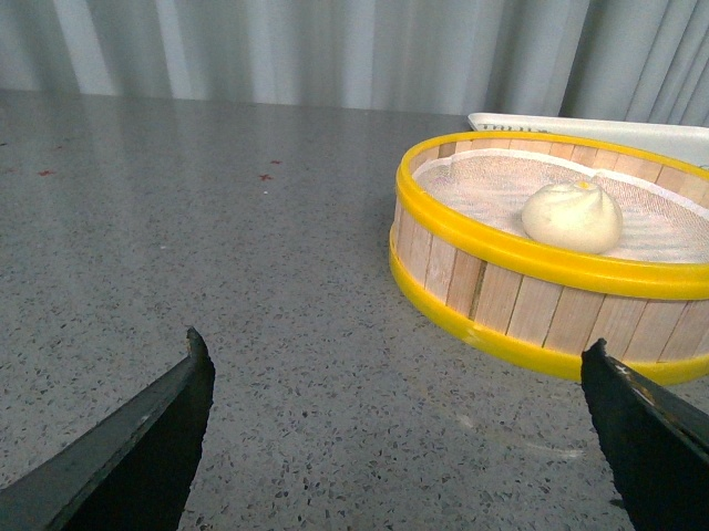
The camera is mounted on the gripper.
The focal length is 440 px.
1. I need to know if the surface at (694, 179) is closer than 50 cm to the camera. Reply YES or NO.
YES
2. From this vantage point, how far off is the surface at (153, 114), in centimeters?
63.3
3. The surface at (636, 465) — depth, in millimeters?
83
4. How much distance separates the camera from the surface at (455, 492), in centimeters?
16.2
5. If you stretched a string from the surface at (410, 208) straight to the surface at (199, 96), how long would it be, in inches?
24.2
